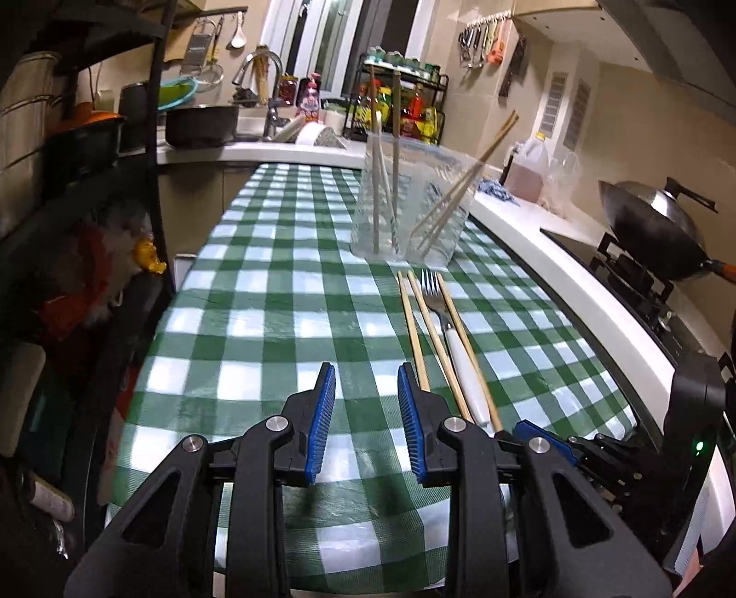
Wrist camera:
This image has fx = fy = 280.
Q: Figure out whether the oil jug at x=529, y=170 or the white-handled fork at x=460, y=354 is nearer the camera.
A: the white-handled fork
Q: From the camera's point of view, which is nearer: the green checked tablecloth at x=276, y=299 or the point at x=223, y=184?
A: the green checked tablecloth at x=276, y=299
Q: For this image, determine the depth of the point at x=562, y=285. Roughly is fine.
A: approx. 35 cm
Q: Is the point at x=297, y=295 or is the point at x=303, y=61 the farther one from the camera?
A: the point at x=303, y=61
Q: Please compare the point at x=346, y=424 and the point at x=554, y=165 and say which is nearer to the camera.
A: the point at x=346, y=424
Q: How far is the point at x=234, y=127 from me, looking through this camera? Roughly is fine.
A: approx. 60 cm
